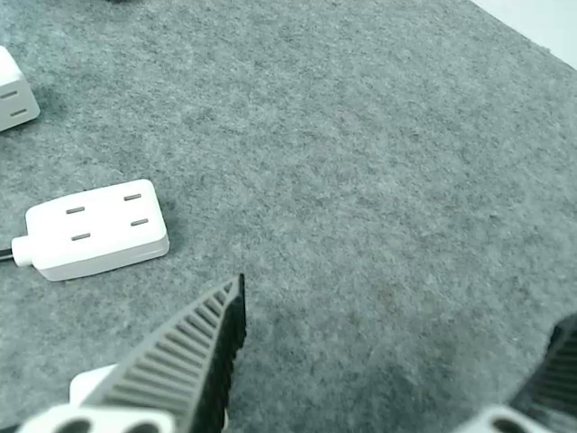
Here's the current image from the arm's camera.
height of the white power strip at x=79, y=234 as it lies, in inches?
roughly 0.8 inches
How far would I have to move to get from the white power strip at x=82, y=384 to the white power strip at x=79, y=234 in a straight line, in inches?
roughly 2.2 inches
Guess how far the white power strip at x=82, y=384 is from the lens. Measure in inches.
roughly 5.3 inches
